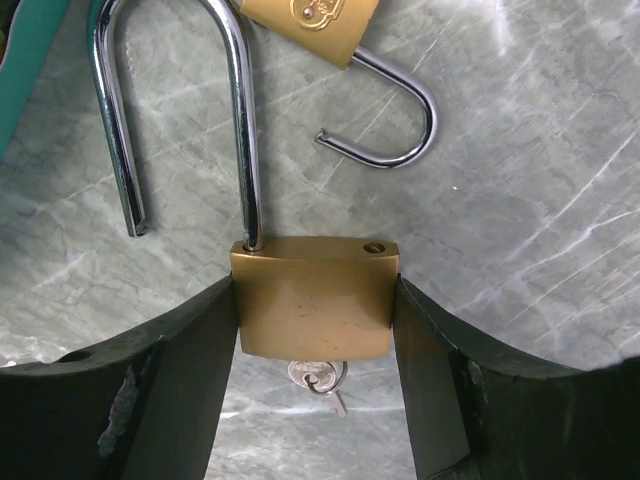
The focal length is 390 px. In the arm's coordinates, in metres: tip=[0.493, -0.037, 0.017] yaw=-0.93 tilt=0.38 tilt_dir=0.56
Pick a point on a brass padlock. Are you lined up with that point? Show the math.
Brass padlock: at (312, 294)
Spot straight below the gripper: (313, 286)
Offset right in the picture ≈ 0.001 m
Offset up in the picture ≈ 0.006 m, ignoring height (the point only appears below the landing spot because of the viewpoint)
Picture right, in the arm's axes = (cos(yaw), sin(yaw)) = (cos(-0.93), sin(-0.93)) = (0.598, -0.802)
Picture up, in the arm's axes = (-sin(yaw), cos(yaw)) = (0.802, 0.598)
Move = offset right · picture right + offset up · picture up = 0.001 · (0.598, -0.802) + 0.006 · (0.802, 0.598) = (0.005, 0.003) m
Goal = tip + move = (0.493, -0.037) + (0.005, 0.003) = (0.498, -0.034) m
Distance to move = √(0.005² + 0.003²) = 0.006 m
Lined up (within 0.02 m)? 0.006 < 0.02, so yes
